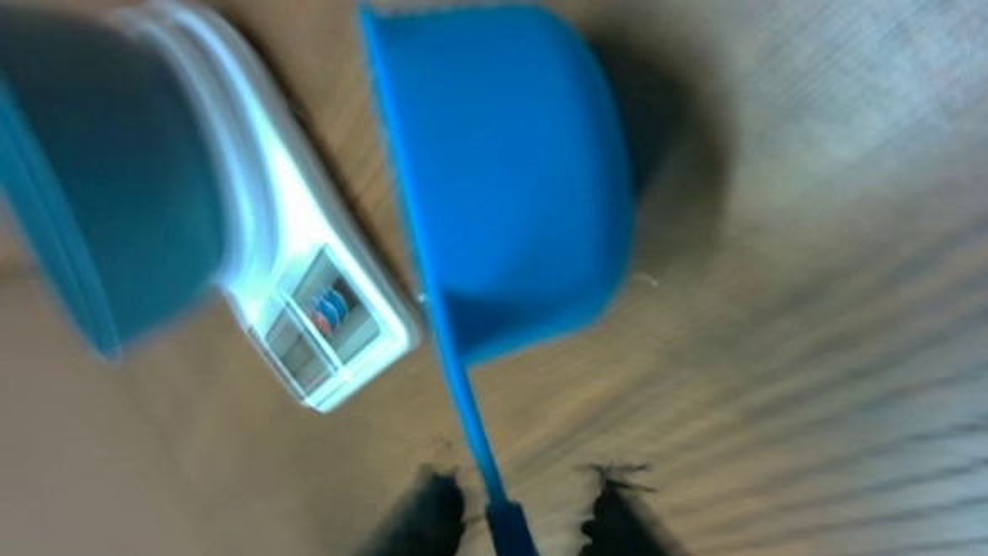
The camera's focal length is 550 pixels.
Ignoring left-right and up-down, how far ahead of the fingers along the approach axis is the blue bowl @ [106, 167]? 5.4 in
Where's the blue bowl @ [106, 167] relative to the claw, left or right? left
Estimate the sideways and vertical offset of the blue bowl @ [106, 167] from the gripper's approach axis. 6.5 in left and 1.2 in up
